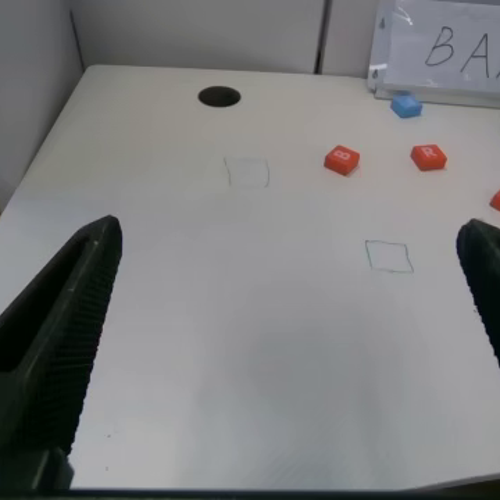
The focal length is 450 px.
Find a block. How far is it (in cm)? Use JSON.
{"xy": [428, 157], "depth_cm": 51.6}
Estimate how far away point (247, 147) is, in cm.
53.8
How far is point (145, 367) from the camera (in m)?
0.335
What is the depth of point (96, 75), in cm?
64.4
